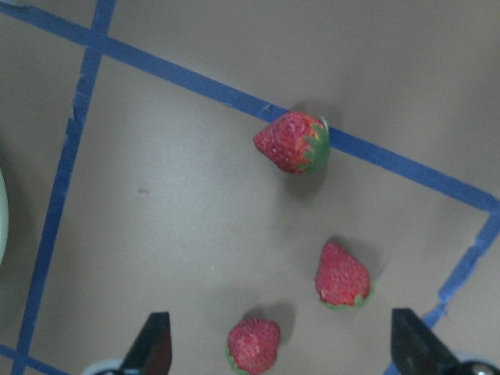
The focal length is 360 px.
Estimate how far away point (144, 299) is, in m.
0.24
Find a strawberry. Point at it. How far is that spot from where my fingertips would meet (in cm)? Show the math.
Where the fingertips would meet: at (278, 319), depth ≈ 16.0 cm
Strawberry: at (294, 141), depth ≈ 17.3 cm
Forward = object depth - fingertip depth = 17.3 - 16.0 = 1.3 cm
Right of the fingertips ≈ 0.8 cm
Down from the fingertips ≈ -8.1 cm
Distance = √(forward² + right² + down²) = √(1.3² + 0.8² + (-8.1)²) = 8.2 cm
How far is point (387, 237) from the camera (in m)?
0.21
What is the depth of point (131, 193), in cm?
21.8
